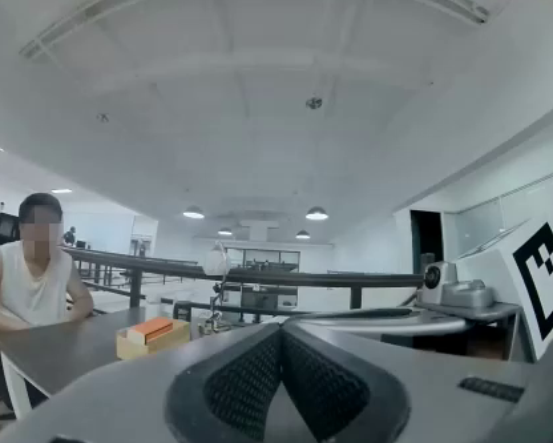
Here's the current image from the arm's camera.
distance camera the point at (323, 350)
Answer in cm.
~7 centimetres
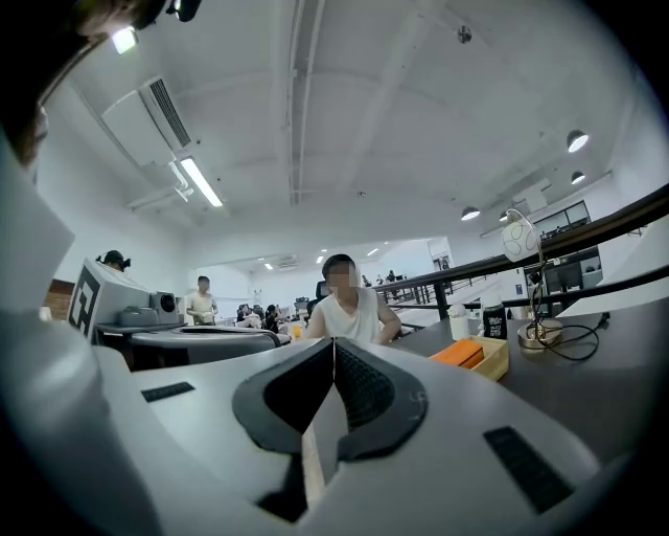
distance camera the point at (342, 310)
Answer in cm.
~89 centimetres
